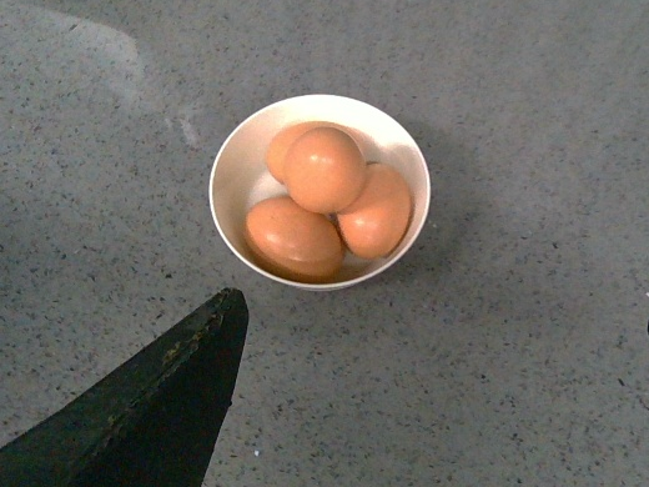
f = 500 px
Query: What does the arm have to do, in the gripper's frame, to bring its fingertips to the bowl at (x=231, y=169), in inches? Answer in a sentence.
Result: In the end effector's own frame, reaching the bowl at (x=231, y=169) takes a move of 4.1 in left, 2.3 in down and 6.8 in forward.
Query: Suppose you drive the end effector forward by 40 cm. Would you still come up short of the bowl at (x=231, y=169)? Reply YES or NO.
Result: NO
